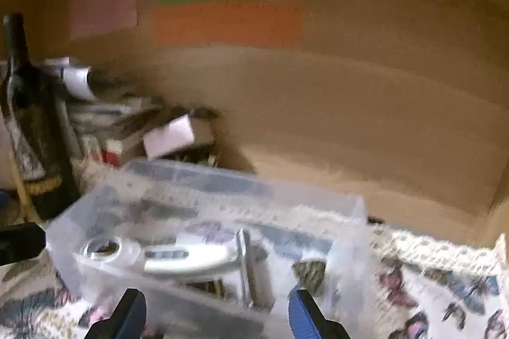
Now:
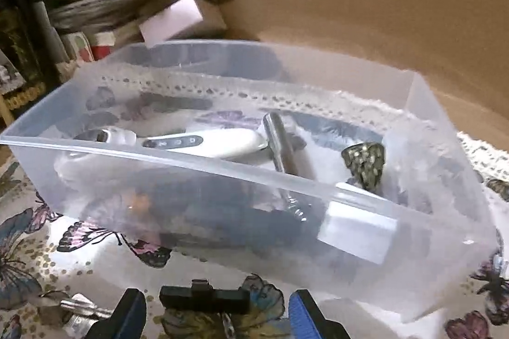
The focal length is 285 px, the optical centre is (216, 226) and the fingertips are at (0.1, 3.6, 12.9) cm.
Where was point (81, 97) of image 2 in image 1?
[93, 197]
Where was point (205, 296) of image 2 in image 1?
out of view
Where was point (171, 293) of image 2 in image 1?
out of view
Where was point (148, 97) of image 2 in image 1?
[147, 203]
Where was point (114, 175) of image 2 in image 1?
[121, 273]
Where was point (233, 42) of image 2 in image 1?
[214, 171]
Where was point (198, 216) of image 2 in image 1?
[182, 312]
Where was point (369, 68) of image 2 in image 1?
[321, 193]
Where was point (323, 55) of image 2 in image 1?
[286, 183]
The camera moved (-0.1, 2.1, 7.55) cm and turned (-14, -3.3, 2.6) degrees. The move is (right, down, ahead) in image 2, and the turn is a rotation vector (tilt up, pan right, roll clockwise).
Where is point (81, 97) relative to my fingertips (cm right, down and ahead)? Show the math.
In image 1: (93, 197)
Lens distortion: too large to triangulate
Depth by eye ≈ 19.1 cm
Right of the camera ≈ -10.6 cm
Down from the camera ≈ -10.2 cm
Offset = (right, down, depth) - fingertips = (-10.6, -10.2, 19.1) - (0.1, 3.6, 12.9) = (-10.7, -13.8, 6.2) cm
Between the fingers? no
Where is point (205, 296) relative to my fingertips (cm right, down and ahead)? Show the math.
In image 1: out of view, so can't triangulate
Depth by eye ≈ 13.1 cm
Right of the camera = (x - centre x) × depth / focal length = (205 - 216) × 13.1 / 285 = -0.5 cm
Down from the camera = (y - centre y) × depth / focal length = (296 - 226) × 13.1 / 285 = 3.2 cm
Offset = (right, down, depth) - fingertips = (-0.5, 3.2, 13.1) - (0.1, 3.6, 12.9) = (-0.6, -0.4, 0.2) cm
Between the fingers? yes
